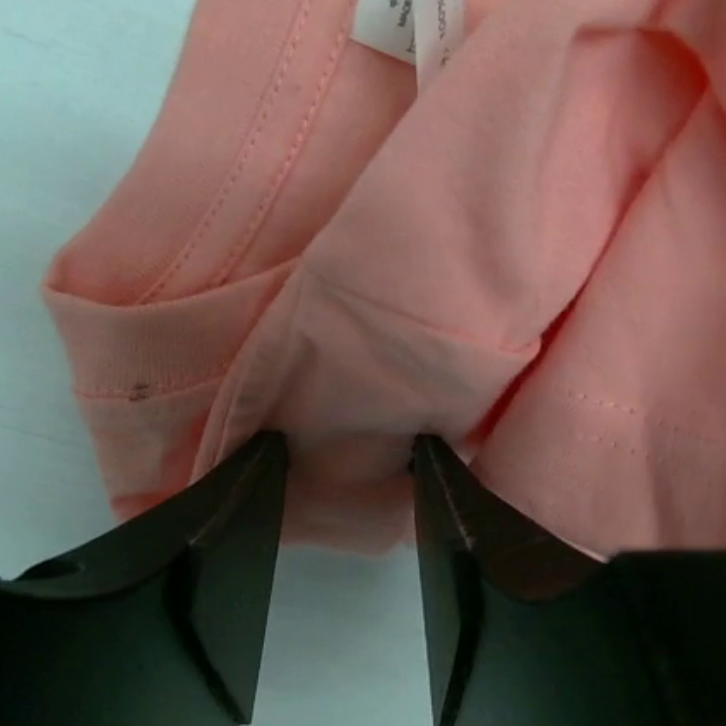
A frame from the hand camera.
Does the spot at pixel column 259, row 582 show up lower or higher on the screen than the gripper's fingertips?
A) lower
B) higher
A
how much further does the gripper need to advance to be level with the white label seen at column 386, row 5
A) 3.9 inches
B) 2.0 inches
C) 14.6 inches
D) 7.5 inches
B
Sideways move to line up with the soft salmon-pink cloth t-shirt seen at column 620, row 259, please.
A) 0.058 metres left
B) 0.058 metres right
B
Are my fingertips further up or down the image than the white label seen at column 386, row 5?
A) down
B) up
A
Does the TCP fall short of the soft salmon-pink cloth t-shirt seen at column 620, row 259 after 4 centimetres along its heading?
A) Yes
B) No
B
